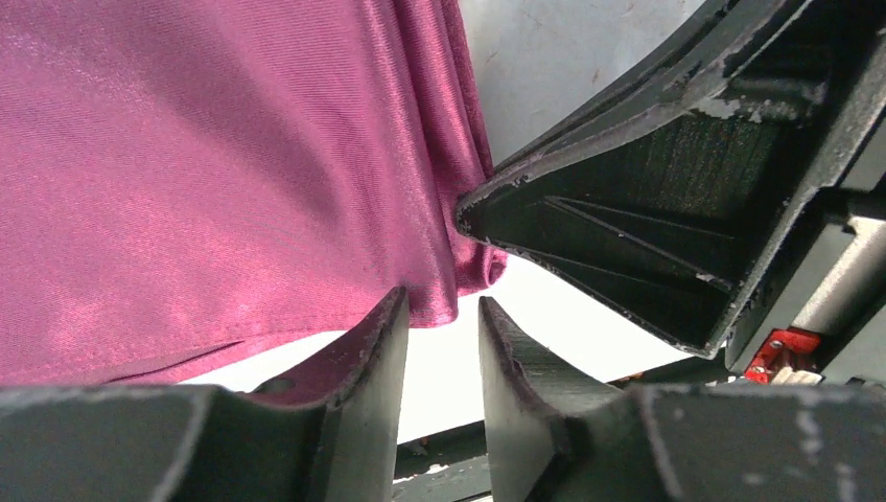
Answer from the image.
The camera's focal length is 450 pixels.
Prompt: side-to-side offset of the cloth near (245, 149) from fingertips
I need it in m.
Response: Left 0.055 m.

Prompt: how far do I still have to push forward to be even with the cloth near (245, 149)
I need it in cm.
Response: ~2.3 cm.

